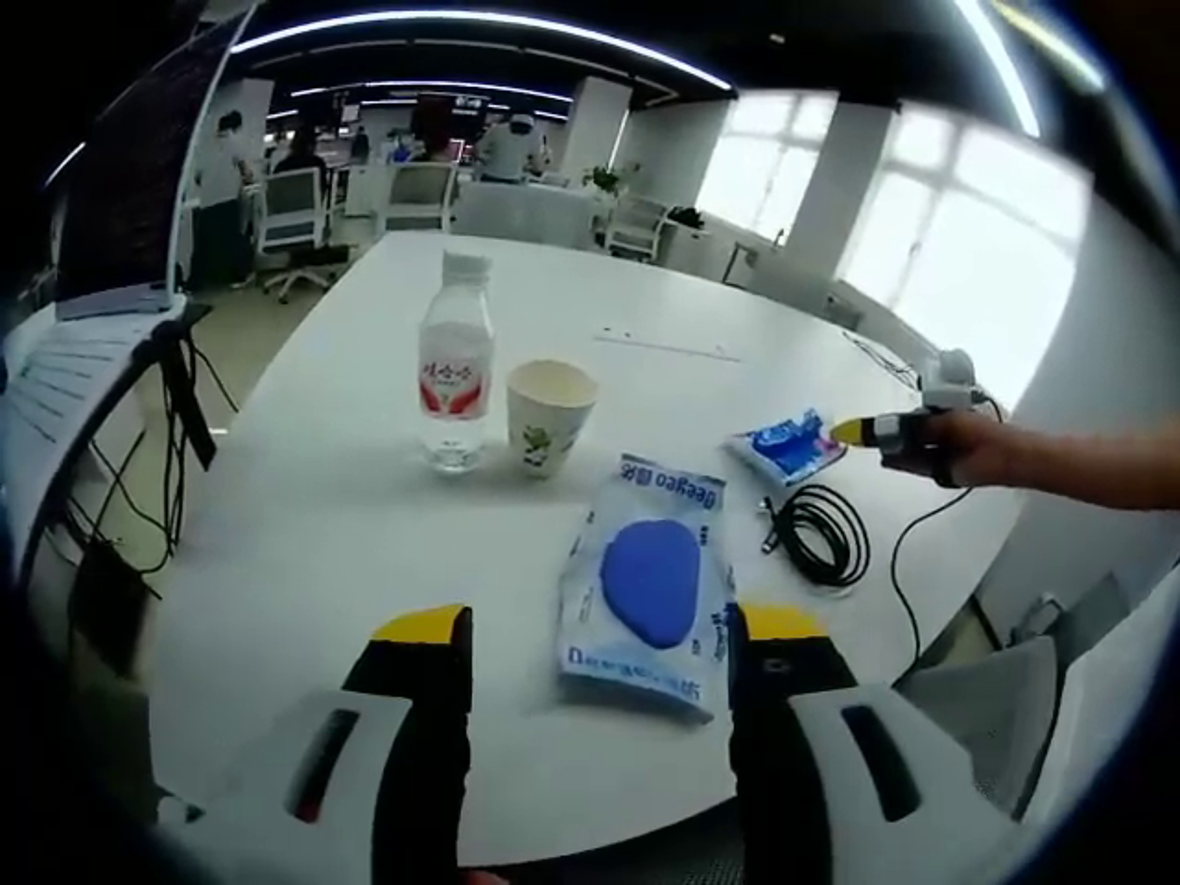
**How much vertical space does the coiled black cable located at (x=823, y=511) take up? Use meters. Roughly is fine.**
approximately 0.02 m

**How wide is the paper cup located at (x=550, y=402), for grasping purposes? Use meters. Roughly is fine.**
approximately 0.06 m

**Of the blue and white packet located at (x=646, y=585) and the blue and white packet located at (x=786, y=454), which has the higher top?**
the blue and white packet located at (x=786, y=454)

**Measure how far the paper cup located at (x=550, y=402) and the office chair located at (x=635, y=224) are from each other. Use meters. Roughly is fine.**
approximately 3.28 m

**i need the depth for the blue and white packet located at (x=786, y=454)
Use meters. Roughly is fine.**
approximately 0.40 m

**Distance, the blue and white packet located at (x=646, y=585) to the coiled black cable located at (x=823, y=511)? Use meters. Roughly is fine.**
approximately 0.26 m

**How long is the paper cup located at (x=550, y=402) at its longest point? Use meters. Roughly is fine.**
approximately 0.09 m

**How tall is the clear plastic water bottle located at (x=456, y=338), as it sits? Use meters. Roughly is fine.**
approximately 0.17 m

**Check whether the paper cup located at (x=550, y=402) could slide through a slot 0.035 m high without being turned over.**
no

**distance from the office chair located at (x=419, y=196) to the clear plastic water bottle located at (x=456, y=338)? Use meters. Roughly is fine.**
approximately 2.45 m

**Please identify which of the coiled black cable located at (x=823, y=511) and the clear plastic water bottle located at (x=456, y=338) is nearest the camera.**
the clear plastic water bottle

